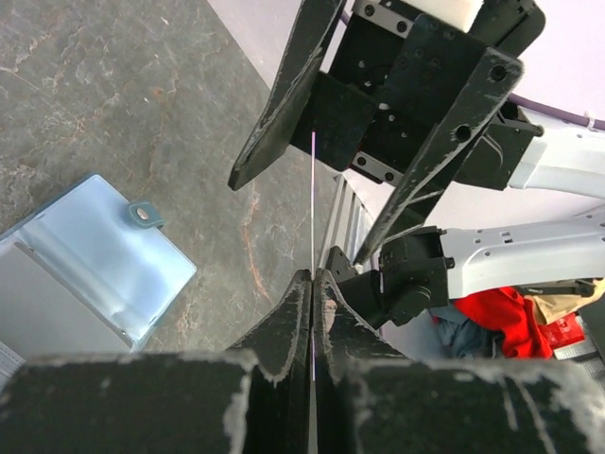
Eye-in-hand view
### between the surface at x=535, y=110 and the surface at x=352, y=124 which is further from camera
The surface at x=535, y=110.

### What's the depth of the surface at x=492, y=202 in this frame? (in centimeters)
70.7 cm.

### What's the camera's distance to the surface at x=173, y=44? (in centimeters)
46.0 cm.

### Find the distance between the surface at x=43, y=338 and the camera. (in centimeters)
20.5 cm.

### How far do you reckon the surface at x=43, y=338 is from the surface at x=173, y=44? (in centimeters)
36.3 cm.

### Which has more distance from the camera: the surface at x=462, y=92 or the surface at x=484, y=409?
The surface at x=462, y=92.

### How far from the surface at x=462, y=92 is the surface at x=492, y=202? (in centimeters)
57.3 cm.

